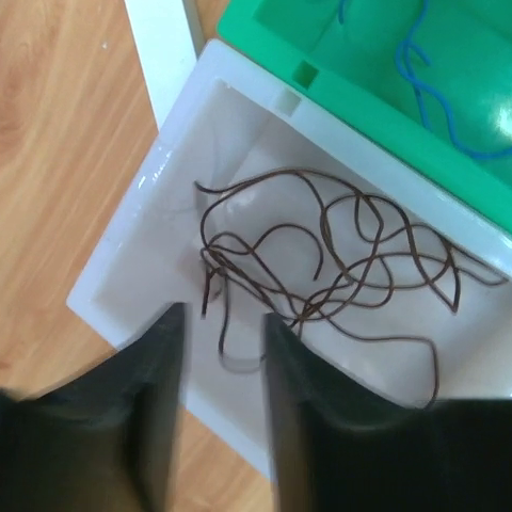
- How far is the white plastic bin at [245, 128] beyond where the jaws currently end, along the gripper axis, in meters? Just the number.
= 0.094
